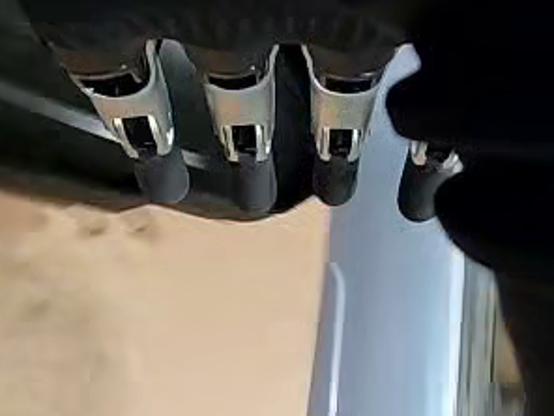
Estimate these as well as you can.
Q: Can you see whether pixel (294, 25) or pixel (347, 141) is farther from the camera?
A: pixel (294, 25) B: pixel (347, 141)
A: B
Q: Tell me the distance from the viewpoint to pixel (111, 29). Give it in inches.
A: 4 inches.
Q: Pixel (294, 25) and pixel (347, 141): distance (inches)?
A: 3 inches.
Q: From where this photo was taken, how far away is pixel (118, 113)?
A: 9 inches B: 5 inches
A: B
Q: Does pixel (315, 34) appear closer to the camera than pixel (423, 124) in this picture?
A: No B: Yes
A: A
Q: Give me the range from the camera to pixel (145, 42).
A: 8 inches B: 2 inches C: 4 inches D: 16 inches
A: C
